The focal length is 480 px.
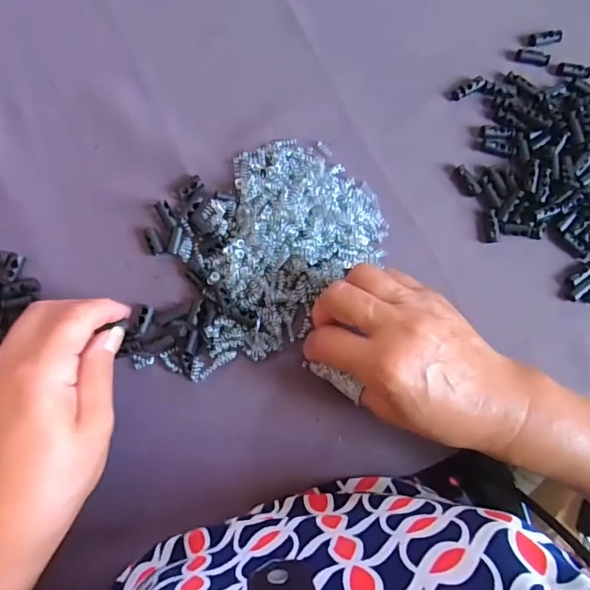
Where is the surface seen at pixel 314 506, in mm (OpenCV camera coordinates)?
(12, 129, 291)

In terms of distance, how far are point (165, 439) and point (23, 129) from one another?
0.226 meters

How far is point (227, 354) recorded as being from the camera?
0.321 metres

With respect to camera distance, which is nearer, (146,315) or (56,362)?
(56,362)

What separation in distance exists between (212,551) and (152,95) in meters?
0.294

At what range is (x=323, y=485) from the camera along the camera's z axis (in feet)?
1.050

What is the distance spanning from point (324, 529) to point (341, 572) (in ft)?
0.124

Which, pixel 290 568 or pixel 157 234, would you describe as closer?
pixel 290 568

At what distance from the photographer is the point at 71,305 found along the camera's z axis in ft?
0.854

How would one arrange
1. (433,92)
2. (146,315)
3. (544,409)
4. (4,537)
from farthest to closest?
(433,92) > (146,315) > (544,409) > (4,537)

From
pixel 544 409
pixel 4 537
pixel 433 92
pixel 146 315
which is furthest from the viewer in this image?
pixel 433 92

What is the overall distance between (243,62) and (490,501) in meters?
0.407

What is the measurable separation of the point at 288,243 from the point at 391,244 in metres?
0.078

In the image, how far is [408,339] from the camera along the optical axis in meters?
0.260

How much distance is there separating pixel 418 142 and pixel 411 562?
273 mm

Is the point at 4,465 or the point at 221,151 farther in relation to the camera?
the point at 221,151

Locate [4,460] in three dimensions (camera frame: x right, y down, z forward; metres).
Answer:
(-0.132, 0.075, 0.217)

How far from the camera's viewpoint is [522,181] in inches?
13.82

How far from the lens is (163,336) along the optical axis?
1.040ft

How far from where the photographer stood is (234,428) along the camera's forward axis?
321mm

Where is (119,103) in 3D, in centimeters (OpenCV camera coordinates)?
(-12.0, -13.2, 32.9)

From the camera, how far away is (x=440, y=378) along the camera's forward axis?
26.1 cm

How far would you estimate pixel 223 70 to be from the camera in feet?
1.104
